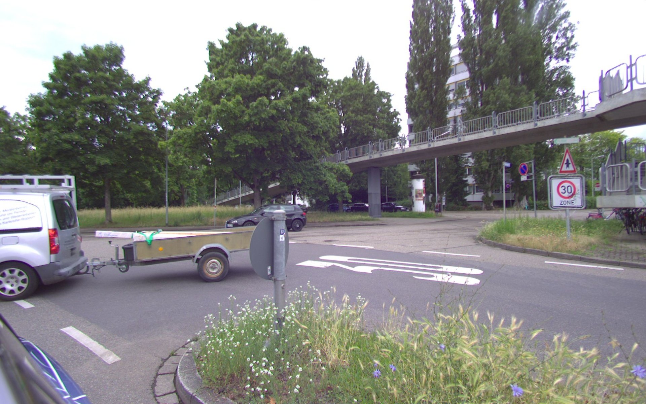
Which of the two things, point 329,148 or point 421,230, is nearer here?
point 421,230

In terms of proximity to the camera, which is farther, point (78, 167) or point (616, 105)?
point (78, 167)

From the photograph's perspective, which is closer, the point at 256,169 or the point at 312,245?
the point at 312,245

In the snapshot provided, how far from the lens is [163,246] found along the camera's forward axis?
20.3 ft

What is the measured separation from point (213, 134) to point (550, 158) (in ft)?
136

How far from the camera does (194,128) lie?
18896mm

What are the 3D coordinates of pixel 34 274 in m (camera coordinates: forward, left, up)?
(5.36, 4.52, -1.15)

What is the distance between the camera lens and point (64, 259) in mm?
5491

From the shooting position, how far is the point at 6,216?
527cm

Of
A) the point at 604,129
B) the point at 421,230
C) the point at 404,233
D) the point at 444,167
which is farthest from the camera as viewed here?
the point at 444,167

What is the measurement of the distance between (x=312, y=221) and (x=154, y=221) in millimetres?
14736

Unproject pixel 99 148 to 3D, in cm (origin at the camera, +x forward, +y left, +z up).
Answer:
(2202, 1437, 332)

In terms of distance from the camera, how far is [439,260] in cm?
813

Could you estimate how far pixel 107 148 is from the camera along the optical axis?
22263 millimetres

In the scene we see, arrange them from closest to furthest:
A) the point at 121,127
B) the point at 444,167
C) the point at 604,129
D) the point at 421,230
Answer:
the point at 421,230, the point at 604,129, the point at 121,127, the point at 444,167

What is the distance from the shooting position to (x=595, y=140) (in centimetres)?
7042

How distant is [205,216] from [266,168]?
22.1 feet

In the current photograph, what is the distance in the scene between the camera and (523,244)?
33.7 ft

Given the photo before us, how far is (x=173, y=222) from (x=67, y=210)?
67.8 ft

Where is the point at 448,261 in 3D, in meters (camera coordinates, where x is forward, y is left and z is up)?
(8.07, -3.14, -1.40)

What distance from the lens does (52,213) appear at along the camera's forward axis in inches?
217

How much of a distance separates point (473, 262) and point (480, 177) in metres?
40.0

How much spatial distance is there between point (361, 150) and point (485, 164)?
51.2ft
